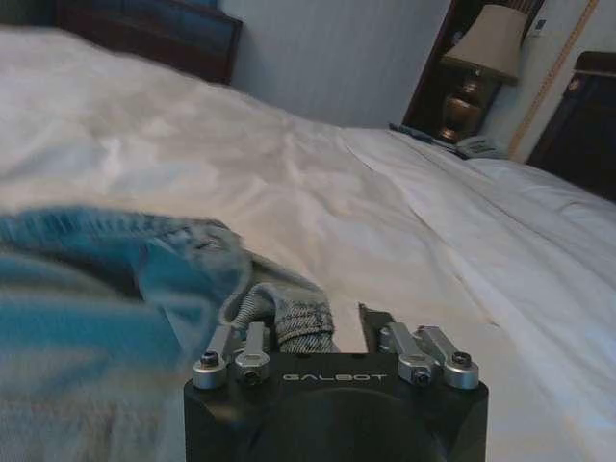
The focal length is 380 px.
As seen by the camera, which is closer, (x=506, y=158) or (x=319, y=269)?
(x=319, y=269)

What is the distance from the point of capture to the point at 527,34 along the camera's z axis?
2.076m

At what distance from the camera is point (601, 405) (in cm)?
31.9

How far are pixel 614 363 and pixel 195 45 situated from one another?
2800mm

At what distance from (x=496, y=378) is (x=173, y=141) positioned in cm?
55.9

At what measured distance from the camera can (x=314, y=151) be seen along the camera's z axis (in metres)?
0.960

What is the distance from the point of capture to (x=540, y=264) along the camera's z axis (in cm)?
51.4

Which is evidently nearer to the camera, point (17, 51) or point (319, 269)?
point (319, 269)

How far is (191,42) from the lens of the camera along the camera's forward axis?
254.2 centimetres

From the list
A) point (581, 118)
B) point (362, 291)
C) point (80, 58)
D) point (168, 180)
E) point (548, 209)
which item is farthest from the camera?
point (581, 118)

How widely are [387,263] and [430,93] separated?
3069 mm

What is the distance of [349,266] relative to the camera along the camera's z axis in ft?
1.517

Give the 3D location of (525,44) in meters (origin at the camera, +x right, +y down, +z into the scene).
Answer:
(1.235, -1.052, 2.074)

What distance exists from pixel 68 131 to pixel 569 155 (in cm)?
185.3

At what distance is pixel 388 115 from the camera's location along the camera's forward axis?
3378mm

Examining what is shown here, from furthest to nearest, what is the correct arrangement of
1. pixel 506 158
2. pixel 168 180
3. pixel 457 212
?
1. pixel 506 158
2. pixel 457 212
3. pixel 168 180

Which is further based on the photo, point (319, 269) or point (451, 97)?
point (451, 97)

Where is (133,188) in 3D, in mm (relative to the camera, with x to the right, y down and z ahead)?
(-217, -58, 481)

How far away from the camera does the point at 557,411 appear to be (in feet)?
1.029

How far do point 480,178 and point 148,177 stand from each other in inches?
31.25

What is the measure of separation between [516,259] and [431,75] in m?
3.032

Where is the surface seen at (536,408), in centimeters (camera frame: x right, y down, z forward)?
(19.8, 14.9, 31.6)

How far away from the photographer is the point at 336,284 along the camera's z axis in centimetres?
42.2
